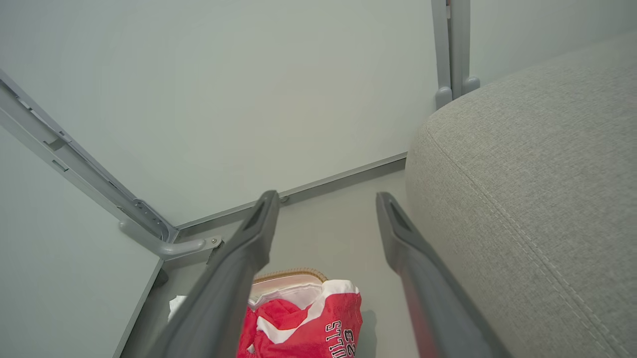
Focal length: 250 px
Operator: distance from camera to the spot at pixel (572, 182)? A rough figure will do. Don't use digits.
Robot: one hundred ninety-one millimetres
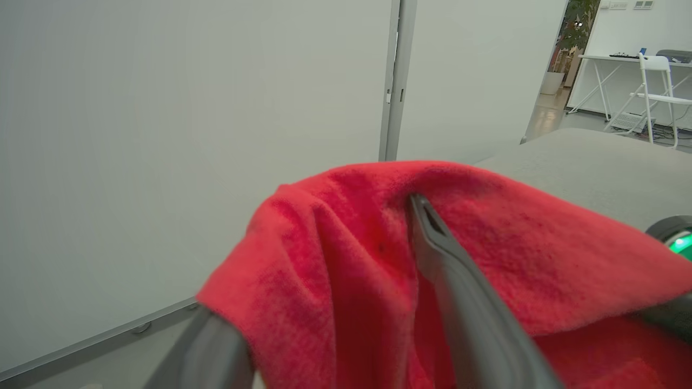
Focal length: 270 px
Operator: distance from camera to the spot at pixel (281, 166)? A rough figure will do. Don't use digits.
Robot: five hundred ninety-one millimetres
